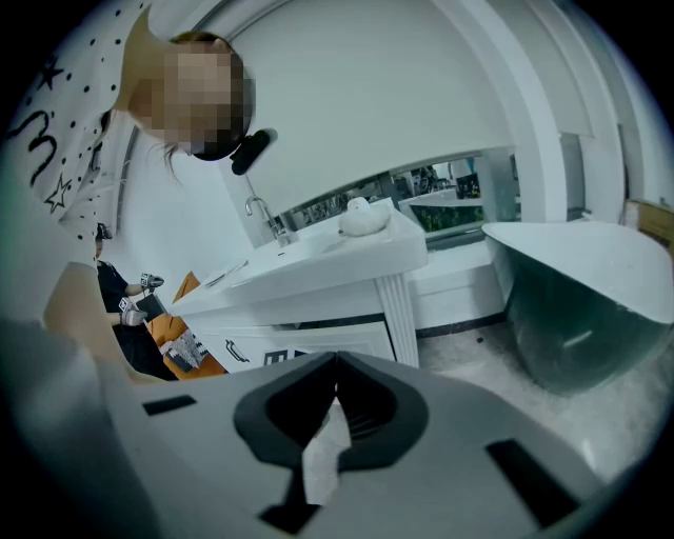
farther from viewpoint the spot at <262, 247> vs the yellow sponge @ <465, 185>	Not visible
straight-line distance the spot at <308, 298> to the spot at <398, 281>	16 centimetres
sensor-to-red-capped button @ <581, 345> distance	No red-capped button in this image
